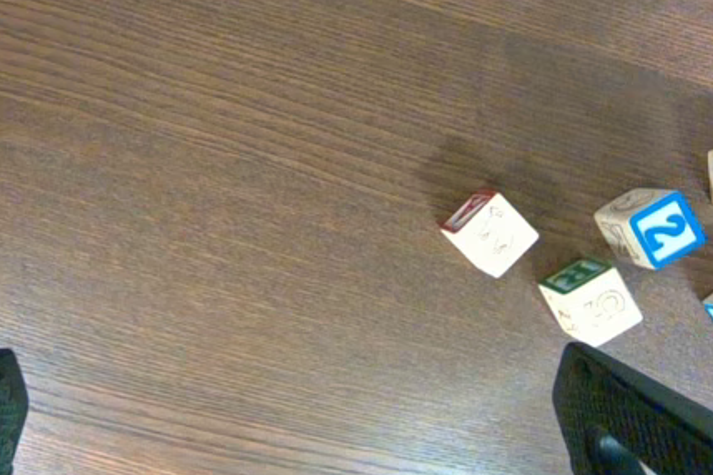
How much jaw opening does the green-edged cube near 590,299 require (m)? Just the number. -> 0.038
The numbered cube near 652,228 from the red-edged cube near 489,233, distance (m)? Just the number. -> 0.081
